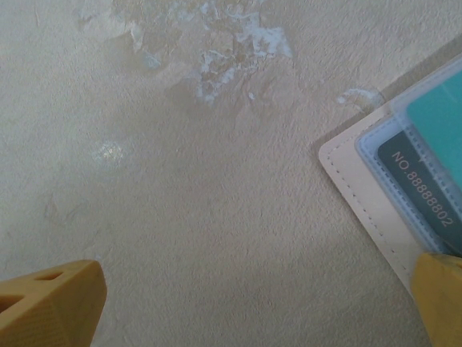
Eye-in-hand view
- To move the teal chip card @ (461, 118) farther from the frame's centre, would a left or right pan of the camera help?
[1] right
[2] left
- [2] left
- Turn this photo upside down. Is the dark VIP credit card @ (397, 154) then to the right or left of the gripper?
[1] right
[2] left
- [2] left
- Would the teal chip card @ (461, 118) be in the half of this photo touching the neighbouring image if the neighbour went on the left?
[1] yes
[2] no
- [2] no
- For the longest reach from an image edge to the dark VIP credit card @ (397, 154), should the arm enter from the right or left edge?
[1] right
[2] left
- [2] left
